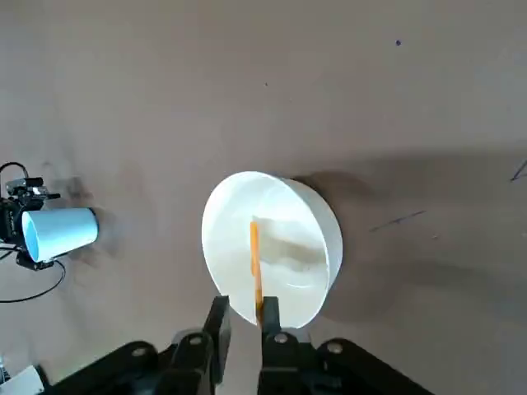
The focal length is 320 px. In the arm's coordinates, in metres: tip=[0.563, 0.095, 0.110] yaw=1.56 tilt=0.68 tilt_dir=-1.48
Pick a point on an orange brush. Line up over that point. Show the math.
Orange brush: at (255, 248)
Going straight down, the gripper lands at: (339, 253)
Error right in the picture ≈ -0.055 m
Error up in the picture ≈ -0.001 m
Picture right, in the arm's axes = (cos(yaw), sin(yaw)) = (cos(1.56), sin(1.56)) = (0.011, 1.000)
Picture up, in the arm's axes = (-sin(yaw), cos(yaw)) = (-1.000, 0.011)
Move = error right × picture right + error up × picture up = -0.055 × (0.011, 1.000) + (-0.001) × (-1.000, 0.011) = (0.000, -0.055) m
Goal = tip + move = (0.563, 0.095) + (0.000, -0.055) = (0.563, 0.040) m
Distance to move = √(0.000² + (-0.055)²) = 0.055 m
Lined up already (within 0.02 m)? 0.055 ≥ 0.02, so no
